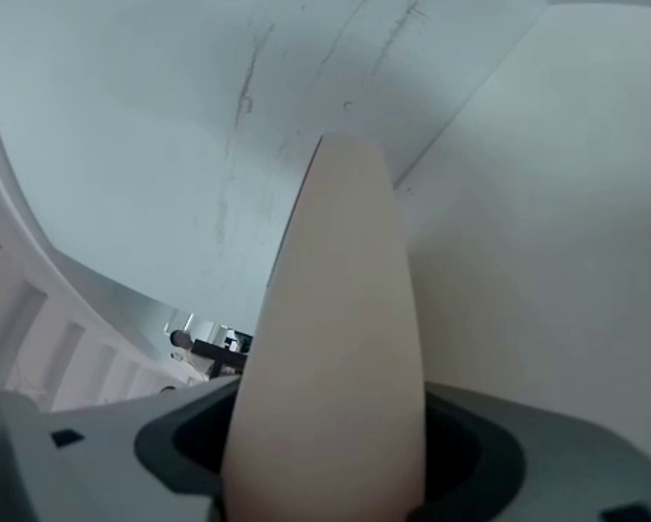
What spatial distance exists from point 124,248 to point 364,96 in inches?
34.10

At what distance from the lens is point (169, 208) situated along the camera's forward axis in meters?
0.454

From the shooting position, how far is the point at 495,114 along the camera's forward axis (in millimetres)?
194

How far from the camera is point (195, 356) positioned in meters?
1.842

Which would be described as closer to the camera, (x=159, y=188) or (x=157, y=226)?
(x=159, y=188)

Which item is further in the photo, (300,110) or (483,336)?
(300,110)

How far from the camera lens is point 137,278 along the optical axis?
752 millimetres

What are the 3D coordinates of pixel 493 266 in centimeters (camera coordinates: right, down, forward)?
(14.3, 0.3, 15.6)

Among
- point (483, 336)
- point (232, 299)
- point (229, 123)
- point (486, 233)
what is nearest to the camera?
point (483, 336)

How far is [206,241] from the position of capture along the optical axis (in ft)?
1.729

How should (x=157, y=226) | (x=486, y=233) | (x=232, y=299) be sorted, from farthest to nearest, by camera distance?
(x=232, y=299) > (x=157, y=226) > (x=486, y=233)

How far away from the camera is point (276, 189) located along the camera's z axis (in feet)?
1.307

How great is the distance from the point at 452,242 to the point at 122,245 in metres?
0.933

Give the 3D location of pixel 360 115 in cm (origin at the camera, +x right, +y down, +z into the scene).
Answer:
(5.2, -21.5, 28.7)

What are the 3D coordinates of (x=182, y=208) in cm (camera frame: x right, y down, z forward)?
(-34.0, -13.0, 45.1)

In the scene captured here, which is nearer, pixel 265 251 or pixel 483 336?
pixel 483 336

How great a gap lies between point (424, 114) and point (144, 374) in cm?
533.7

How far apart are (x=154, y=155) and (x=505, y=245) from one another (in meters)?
0.579

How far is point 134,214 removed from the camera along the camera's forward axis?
47.5 centimetres

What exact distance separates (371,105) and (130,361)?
184.55 inches

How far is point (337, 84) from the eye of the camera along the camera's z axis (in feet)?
0.841

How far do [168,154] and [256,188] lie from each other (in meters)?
0.199

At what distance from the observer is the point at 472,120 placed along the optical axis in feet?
0.760
